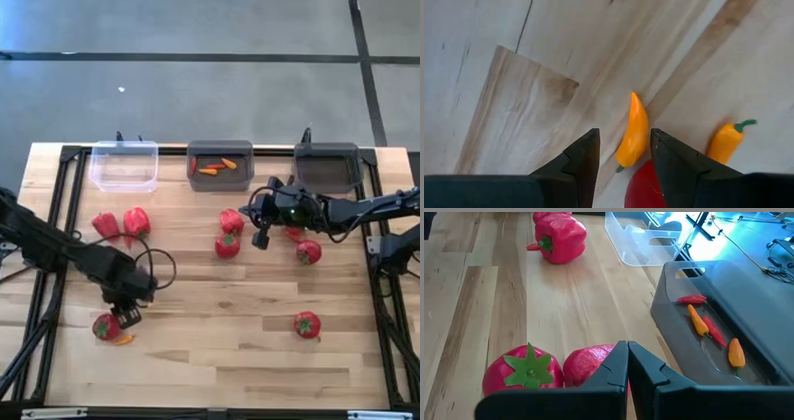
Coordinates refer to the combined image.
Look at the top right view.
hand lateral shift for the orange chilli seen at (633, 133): 5 mm right.
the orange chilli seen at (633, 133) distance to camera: 120 mm.
